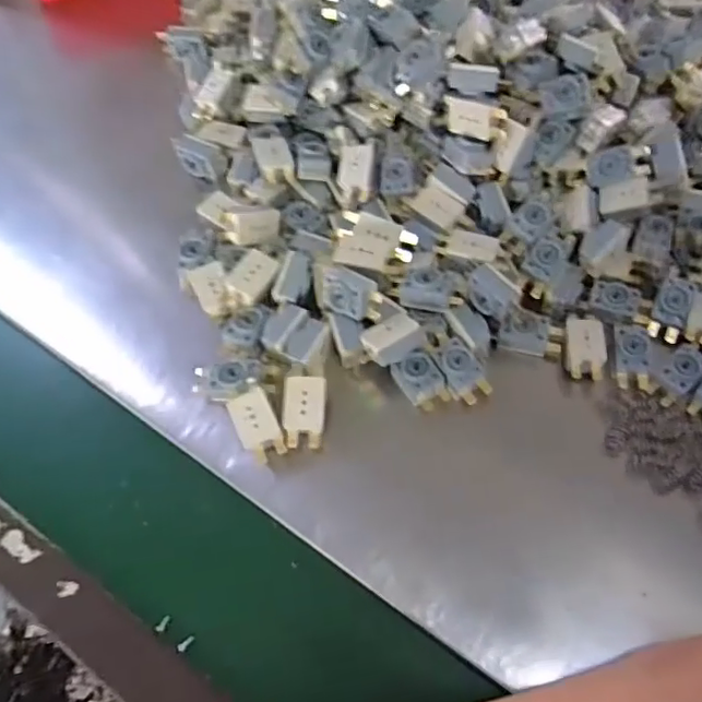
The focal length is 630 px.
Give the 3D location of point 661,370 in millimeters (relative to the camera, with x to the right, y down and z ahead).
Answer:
(229, 15, 432)

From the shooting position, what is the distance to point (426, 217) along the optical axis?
0.506 meters

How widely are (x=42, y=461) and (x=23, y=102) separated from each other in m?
0.628

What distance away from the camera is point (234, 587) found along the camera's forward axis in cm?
43.9

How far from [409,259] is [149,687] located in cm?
34.4

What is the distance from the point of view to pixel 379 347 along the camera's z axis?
44.2 cm

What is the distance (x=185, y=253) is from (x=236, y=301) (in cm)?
6.9

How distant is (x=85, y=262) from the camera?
1126mm

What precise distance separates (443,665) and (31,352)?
396 millimetres

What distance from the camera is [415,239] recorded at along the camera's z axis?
50.5cm

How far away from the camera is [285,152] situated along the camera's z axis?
1.795 feet

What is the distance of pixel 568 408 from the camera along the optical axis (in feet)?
1.459

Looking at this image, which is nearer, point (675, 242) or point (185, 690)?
point (185, 690)

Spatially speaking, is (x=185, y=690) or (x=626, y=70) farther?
(x=626, y=70)

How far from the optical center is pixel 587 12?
1.714ft

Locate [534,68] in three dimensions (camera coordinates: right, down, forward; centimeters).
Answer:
(14.9, -22.4, 49.0)

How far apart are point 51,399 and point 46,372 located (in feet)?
0.077

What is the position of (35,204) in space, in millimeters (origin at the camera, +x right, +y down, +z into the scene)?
(-468, -220, 1055)

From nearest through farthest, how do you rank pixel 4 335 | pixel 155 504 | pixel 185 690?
pixel 185 690 → pixel 155 504 → pixel 4 335

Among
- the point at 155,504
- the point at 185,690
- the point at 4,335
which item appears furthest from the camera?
the point at 4,335

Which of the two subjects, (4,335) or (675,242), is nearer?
(675,242)

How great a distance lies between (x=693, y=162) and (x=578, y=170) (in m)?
0.094

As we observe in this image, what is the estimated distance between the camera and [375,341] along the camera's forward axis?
448 mm
